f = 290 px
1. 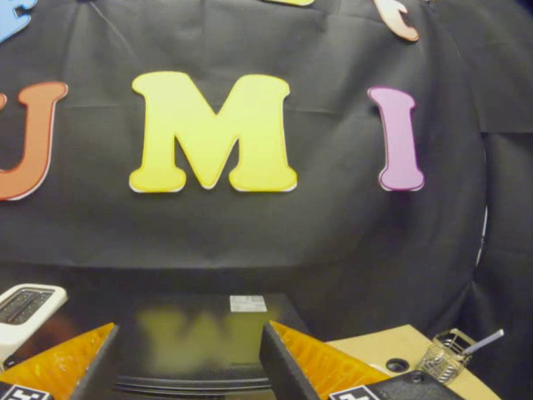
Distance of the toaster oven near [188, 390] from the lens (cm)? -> 18.3
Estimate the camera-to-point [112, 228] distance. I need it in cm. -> 51.3
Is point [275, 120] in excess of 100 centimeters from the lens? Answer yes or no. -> No
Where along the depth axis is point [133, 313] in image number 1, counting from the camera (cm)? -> 31.2
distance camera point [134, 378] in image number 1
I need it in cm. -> 18.6
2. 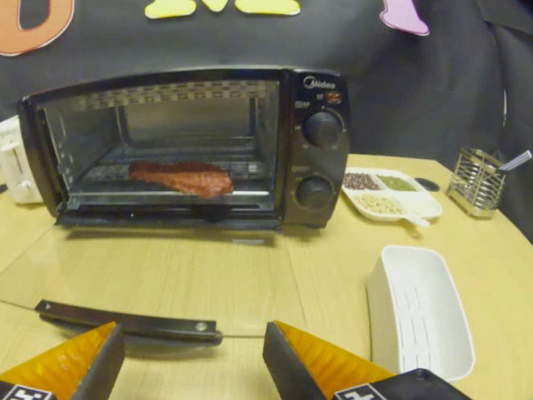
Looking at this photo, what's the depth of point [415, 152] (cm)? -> 73.9
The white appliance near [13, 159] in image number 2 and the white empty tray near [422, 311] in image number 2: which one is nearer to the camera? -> white empty tray
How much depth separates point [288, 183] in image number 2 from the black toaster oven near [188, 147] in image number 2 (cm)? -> 18.1
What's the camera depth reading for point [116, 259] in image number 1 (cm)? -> 51.3
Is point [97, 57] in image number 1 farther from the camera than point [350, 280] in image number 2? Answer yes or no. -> Yes
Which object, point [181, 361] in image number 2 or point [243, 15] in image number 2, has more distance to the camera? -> point [243, 15] in image number 2
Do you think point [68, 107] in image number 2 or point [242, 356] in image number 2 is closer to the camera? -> point [242, 356] in image number 2
